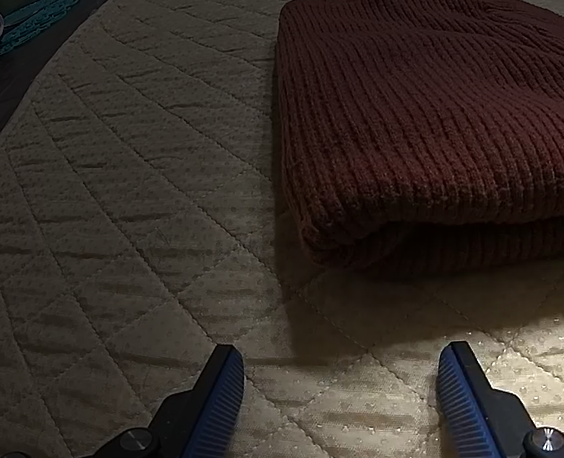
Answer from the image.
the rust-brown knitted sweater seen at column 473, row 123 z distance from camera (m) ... 0.124
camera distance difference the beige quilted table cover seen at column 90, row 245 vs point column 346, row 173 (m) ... 0.050
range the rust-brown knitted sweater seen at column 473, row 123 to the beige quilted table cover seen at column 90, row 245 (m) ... 0.149
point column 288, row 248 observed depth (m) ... 0.156
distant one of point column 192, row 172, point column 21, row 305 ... point column 192, row 172
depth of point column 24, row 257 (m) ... 0.173
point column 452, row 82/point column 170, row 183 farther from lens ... point column 170, row 183
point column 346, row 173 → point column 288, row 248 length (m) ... 0.045
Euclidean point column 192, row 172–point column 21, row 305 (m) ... 0.093
